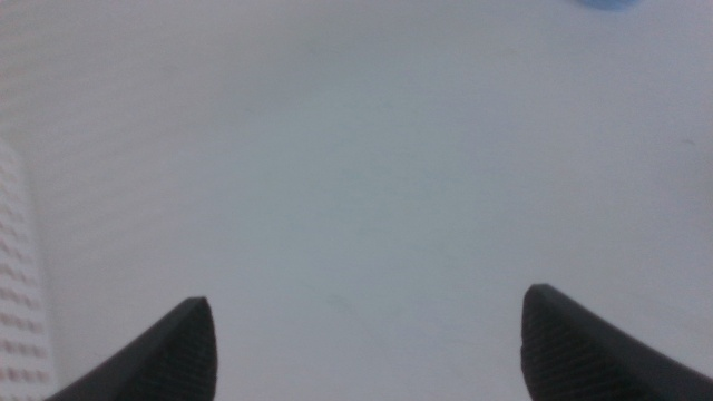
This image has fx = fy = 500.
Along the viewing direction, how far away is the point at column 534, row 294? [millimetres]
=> 111 mm.
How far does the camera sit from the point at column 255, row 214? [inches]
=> 15.0 in.
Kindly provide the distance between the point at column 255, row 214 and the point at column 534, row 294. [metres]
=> 0.294 m.
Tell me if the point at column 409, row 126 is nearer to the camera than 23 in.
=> Yes.
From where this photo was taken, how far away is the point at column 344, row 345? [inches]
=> 13.3 in.
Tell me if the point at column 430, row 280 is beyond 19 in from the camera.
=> No.
